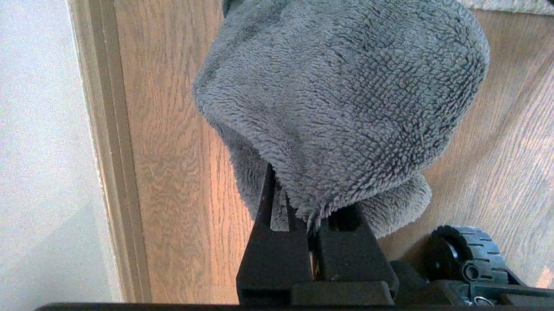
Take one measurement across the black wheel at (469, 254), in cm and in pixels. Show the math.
Real size: about 13.3 cm
Endpoints: (425, 252), (502, 256)
Apparent size = sqrt((502 - 425)^2 + (256 - 252)^2) = 77 px
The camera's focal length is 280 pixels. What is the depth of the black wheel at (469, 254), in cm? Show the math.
Depth = focal length * real size / apparent size = 280 * 13.3 / 77 = 48.4 cm
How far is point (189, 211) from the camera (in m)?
0.559
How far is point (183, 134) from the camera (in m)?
0.488
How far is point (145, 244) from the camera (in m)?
0.599
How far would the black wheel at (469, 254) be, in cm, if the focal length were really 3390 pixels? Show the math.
Depth = focal length * real size / apparent size = 3390 * 13.3 / 77 = 585.5 cm
